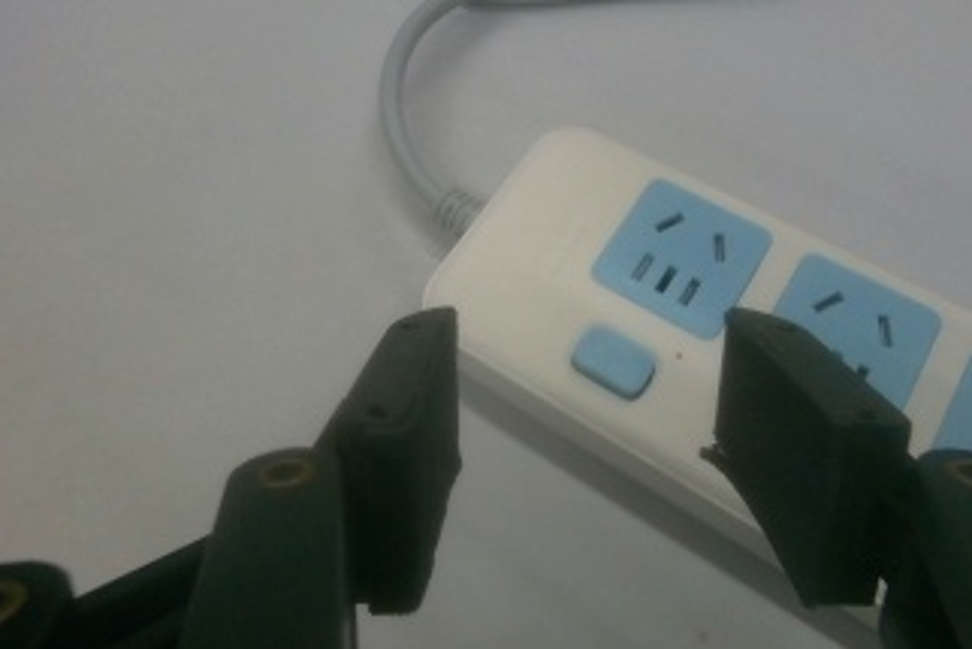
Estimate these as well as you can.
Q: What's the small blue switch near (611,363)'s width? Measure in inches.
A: 0.5 inches
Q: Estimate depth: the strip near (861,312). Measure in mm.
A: 151 millimetres
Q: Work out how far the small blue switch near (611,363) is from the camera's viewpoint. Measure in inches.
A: 5.9 inches
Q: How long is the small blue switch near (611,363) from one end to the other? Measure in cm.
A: 1.8 centimetres
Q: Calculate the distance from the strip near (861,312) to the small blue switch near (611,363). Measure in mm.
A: 59 millimetres
